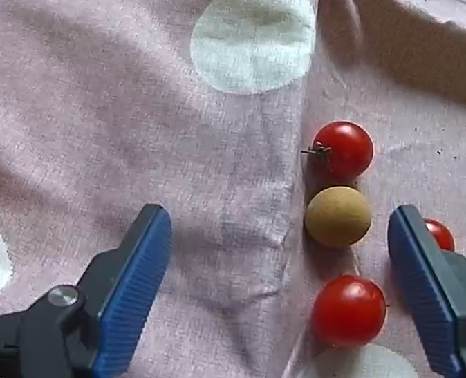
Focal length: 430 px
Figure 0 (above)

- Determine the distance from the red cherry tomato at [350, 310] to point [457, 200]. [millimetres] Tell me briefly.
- Best guess: 104mm.
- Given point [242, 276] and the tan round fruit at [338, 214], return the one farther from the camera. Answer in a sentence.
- The tan round fruit at [338, 214], it's more distant.
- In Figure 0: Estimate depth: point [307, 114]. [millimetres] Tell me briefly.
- 194mm or so.
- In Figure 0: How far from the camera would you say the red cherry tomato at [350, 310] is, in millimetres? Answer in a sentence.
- The depth is 151mm.
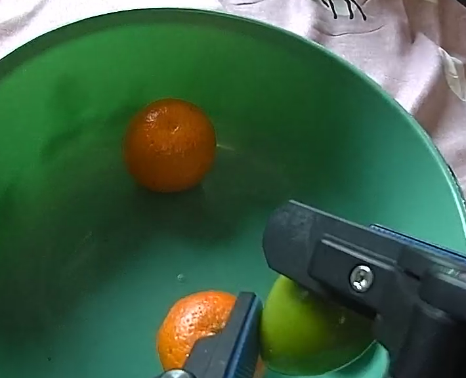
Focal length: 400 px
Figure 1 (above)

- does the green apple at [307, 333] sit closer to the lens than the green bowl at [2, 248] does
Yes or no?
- Yes.
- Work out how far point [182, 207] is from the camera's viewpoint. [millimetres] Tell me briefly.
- 206mm from the camera.
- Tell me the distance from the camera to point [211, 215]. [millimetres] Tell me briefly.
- Somewhere near 206mm.
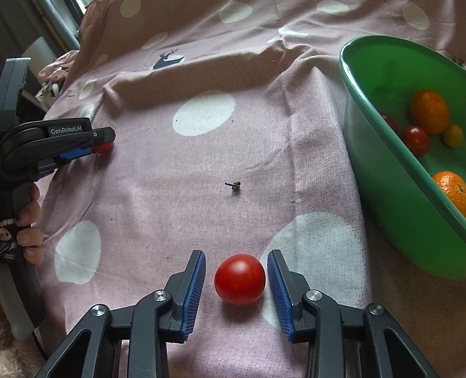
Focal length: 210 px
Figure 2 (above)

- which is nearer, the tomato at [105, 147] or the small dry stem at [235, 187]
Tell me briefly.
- the small dry stem
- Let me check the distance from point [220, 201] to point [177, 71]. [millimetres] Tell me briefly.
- About 178mm apart.
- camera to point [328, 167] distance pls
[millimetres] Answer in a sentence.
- Point [328, 167] sits about 119mm away.
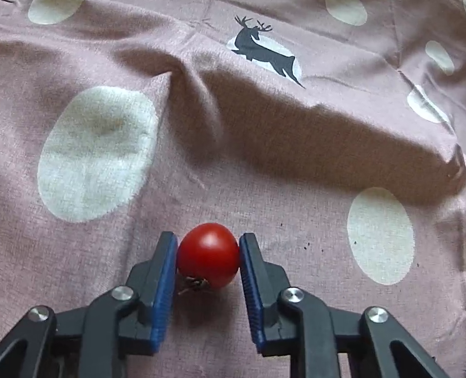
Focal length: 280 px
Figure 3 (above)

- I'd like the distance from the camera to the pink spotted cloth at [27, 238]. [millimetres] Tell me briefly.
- 98mm.
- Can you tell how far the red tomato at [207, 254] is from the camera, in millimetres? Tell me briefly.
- Around 111mm.
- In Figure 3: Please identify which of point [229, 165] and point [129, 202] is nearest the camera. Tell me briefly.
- Point [129, 202].
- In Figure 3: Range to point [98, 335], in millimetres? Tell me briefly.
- About 59mm.
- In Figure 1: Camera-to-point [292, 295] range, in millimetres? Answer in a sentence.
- I'd say 97mm.
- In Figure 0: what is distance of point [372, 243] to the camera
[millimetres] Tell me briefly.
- About 190mm.
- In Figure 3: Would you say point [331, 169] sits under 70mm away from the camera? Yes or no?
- No.
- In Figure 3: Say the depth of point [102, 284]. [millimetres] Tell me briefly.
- Somewhere near 87mm.
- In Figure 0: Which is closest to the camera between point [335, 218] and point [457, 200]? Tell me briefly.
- Point [335, 218], it seems.
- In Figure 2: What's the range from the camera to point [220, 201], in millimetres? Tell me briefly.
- Estimated at 156mm.
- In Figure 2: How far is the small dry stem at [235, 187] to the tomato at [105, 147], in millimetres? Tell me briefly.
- Roughly 167mm in a straight line.
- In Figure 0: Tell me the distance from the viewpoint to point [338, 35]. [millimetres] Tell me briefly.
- Approximately 219mm.
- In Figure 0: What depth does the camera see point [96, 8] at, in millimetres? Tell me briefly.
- Looks like 206mm.
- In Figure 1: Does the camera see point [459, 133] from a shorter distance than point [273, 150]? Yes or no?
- No.
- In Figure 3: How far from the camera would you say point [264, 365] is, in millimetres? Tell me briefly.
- About 116mm from the camera.
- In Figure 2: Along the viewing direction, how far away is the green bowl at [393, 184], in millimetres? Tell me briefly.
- Looks like 72mm.
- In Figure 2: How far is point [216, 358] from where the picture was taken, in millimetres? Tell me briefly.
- Looks like 78mm.
